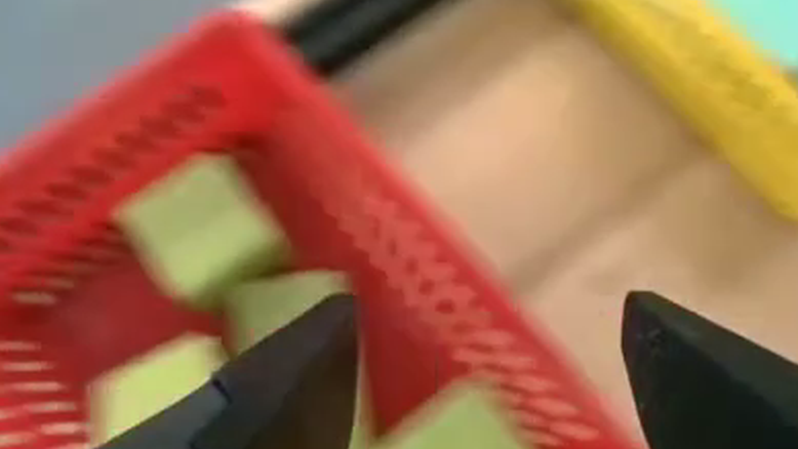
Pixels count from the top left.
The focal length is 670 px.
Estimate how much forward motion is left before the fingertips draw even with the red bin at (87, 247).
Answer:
Estimated 7.6 centimeters.
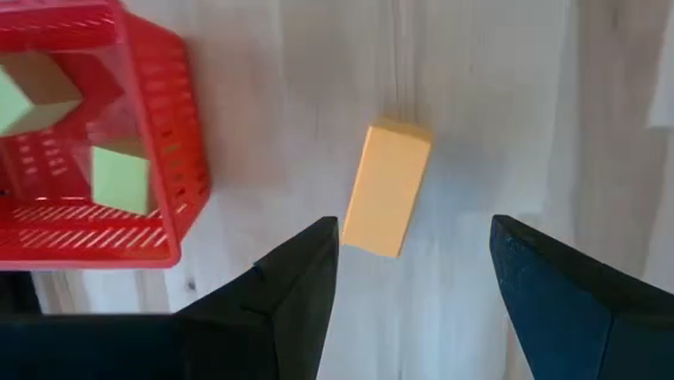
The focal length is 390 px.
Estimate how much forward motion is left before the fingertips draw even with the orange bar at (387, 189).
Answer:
Estimated 6.8 centimeters.
